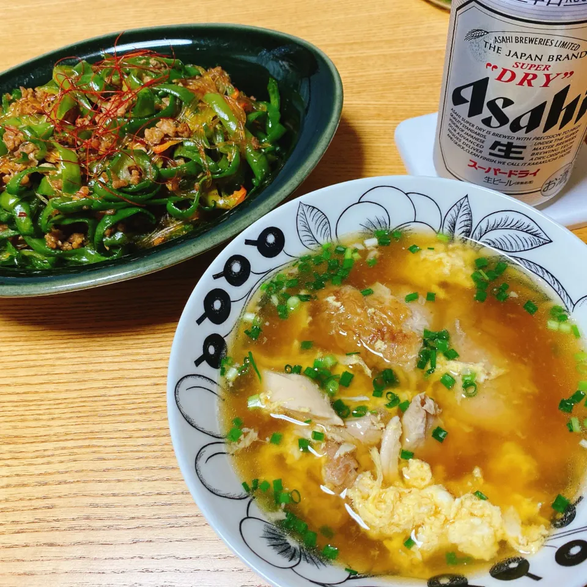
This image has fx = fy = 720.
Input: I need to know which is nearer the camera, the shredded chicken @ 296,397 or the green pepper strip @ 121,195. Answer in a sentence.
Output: The nearer one is the shredded chicken.
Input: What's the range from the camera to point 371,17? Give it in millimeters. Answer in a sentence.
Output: That's 466 millimetres.
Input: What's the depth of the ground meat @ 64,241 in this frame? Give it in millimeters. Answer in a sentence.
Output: Its depth is about 354 millimetres.
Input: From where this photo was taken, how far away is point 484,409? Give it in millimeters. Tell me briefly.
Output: Somewhere near 298 millimetres.
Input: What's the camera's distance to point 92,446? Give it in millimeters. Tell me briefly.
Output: About 310 millimetres.
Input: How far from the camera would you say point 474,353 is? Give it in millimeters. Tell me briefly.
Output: Roughly 310 millimetres from the viewpoint.
